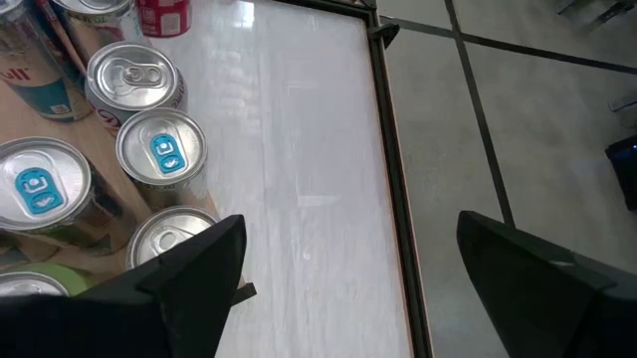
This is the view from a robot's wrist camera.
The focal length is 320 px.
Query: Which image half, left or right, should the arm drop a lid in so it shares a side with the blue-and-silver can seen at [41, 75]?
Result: Left
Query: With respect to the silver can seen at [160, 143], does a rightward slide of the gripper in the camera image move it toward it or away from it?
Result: Away from it
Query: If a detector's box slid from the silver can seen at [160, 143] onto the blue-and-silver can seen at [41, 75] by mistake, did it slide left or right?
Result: Left
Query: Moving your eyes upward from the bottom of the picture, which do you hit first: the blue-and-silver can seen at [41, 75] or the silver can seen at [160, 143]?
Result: The silver can
